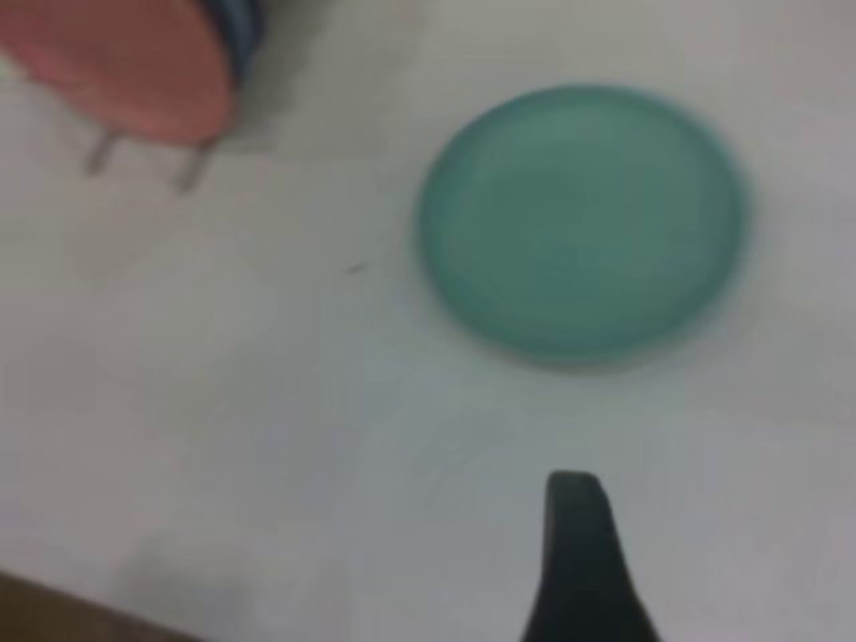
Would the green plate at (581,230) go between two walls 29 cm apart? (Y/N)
Y.

